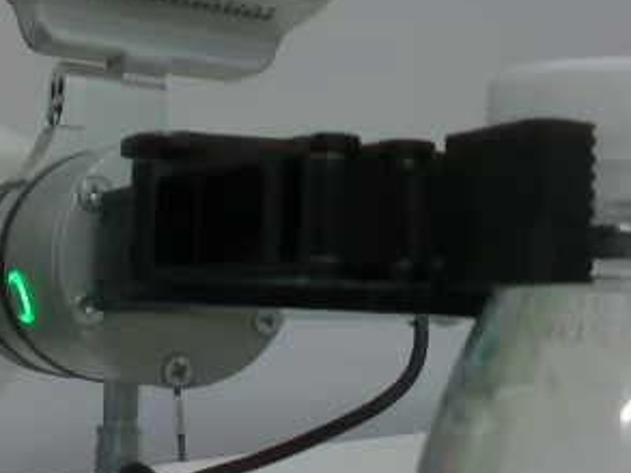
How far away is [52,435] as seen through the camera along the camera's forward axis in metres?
0.762

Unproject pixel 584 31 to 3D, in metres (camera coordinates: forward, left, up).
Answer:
(0.757, -0.155, 0.119)

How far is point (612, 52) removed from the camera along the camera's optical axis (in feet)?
2.496

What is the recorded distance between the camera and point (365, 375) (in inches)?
31.15

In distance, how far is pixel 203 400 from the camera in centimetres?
78.2

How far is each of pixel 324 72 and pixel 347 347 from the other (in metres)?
0.168

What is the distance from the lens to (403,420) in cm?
80.0

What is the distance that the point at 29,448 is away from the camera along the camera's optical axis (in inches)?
29.96

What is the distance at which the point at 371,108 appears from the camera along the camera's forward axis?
749 millimetres

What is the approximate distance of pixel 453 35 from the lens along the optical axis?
0.747 metres

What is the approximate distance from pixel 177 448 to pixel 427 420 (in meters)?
0.153

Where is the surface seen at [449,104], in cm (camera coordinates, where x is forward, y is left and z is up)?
(75.5, -7.7, 7.7)

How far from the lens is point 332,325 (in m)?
0.780

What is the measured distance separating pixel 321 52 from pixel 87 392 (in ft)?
0.790

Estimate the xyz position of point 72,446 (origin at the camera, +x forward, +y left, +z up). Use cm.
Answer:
(76.6, 14.3, -12.3)
